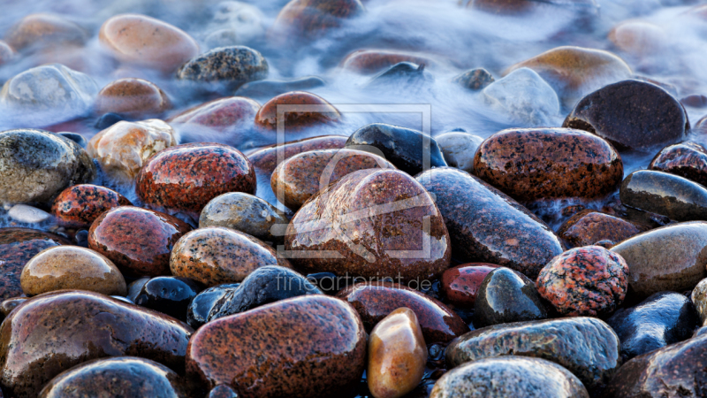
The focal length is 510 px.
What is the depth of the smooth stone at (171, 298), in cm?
287.5
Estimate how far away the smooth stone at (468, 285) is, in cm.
304.5
